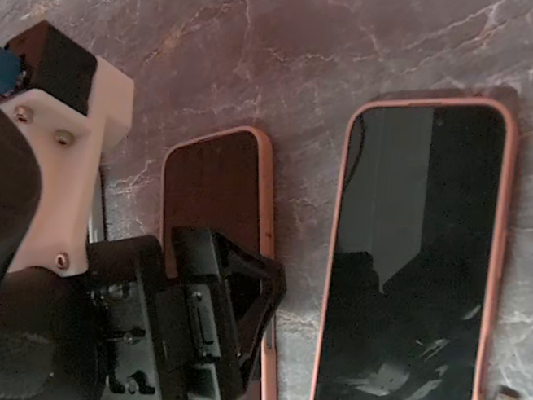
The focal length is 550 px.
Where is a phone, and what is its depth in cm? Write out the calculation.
Position in the image: (417, 252)
Opposite edges: (327, 281), (496, 302)
Span in pixels = sqrt((496 - 327)^2 + (302 - 281)^2) = 170 px
Real span ≈ 7.5 cm
Depth = focal length * real span / span in pixels = 550 * 7.5 / 170 = 24.3 cm
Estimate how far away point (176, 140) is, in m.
0.34
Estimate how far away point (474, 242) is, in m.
0.22
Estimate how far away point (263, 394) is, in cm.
27.2
